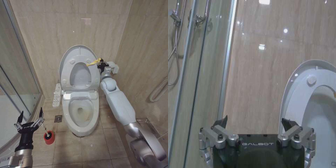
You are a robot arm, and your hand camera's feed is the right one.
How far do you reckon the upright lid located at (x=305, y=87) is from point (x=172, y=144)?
around 61.5 centimeters
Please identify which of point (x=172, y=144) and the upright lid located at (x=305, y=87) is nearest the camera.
point (x=172, y=144)
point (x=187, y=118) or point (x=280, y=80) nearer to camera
point (x=187, y=118)
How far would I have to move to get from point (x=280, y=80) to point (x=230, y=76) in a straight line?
around 39.8 centimeters
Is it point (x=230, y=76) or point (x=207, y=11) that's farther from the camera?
point (x=230, y=76)
